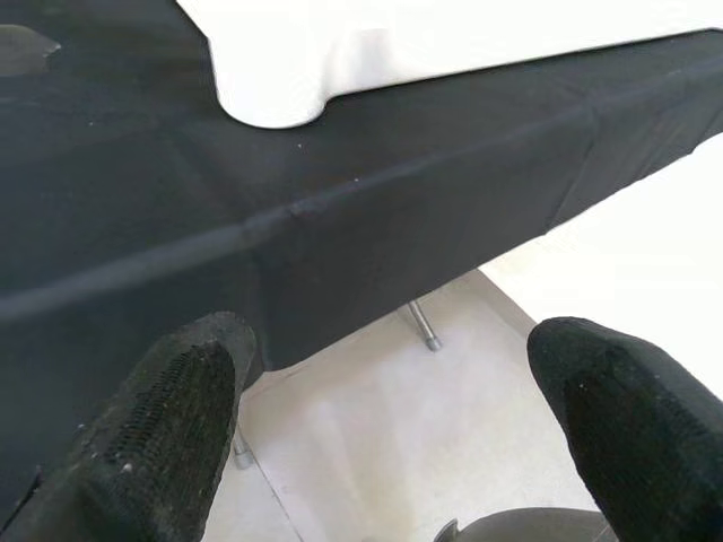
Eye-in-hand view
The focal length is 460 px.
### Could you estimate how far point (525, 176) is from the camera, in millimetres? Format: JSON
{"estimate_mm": 276}

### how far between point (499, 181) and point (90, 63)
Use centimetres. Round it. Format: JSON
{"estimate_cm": 23}

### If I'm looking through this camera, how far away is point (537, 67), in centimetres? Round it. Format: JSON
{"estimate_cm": 32}

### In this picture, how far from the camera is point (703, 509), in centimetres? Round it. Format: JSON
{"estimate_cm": 6}

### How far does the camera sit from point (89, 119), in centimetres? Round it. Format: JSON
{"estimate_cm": 21}

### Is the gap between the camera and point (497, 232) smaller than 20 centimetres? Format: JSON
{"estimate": false}

